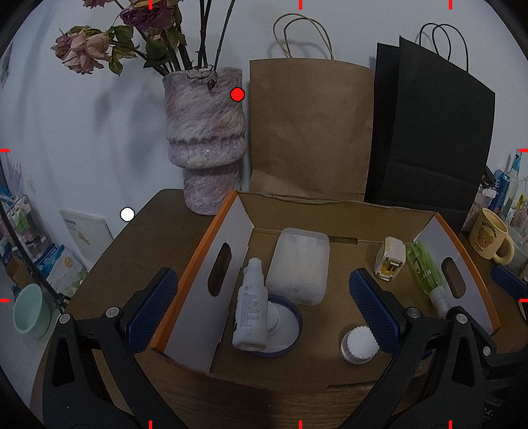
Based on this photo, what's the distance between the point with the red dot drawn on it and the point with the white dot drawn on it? About 19.8 inches
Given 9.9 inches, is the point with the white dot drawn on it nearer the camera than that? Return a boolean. False
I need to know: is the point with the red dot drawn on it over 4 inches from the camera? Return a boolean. True
